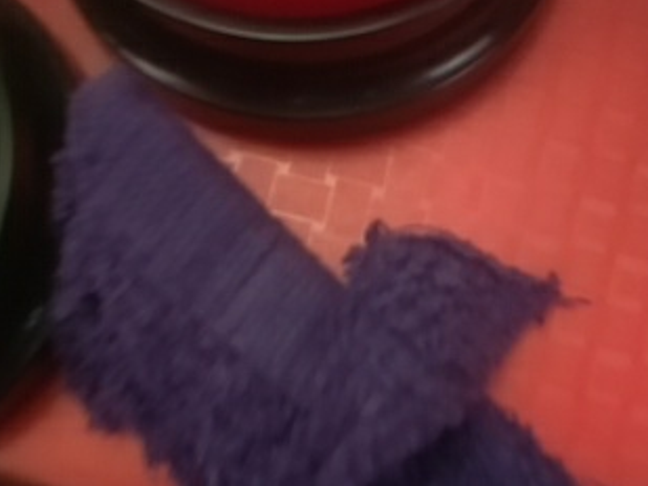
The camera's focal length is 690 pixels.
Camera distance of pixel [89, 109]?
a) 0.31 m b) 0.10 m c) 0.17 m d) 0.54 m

b

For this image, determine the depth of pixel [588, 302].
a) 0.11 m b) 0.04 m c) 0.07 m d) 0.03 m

a

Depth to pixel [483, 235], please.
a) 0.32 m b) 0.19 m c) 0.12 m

c

